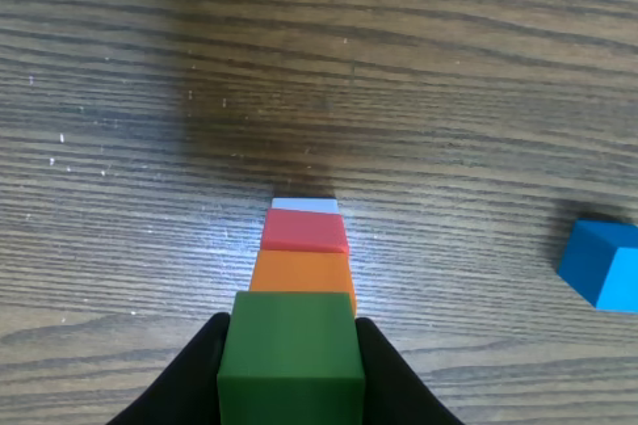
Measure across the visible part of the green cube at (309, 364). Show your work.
Real span ≈ 2.5 cm
Endpoints: (221, 364), (361, 364)
Span in the image = 361 - 221 = 140 px
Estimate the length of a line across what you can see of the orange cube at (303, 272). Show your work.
Real span ≈ 2.6 cm
Endpoints: (256, 263), (352, 283)
Span in the image = √((352 - 256)² + (283 - 263)²) = 98 px
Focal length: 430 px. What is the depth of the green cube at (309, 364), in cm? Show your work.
Distance from the camera = focal length · real span / span in the image = 430 · 2.5 / 140 = 7.7 cm
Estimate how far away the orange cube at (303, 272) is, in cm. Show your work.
Distance from the camera = focal length · real span / span in the image = 430 · 2.6 / 98 = 11.4 cm
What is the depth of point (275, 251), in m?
0.12
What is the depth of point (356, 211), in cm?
17.5
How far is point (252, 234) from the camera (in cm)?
17.9
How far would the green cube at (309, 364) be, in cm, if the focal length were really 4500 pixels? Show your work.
Distance from the camera = focal length · real span / span in the image = 4500 · 2.5 / 140 = 80.4 cm
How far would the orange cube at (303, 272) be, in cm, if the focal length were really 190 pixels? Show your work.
Distance from the camera = focal length · real span / span in the image = 190 · 2.6 / 98 = 5.0 cm
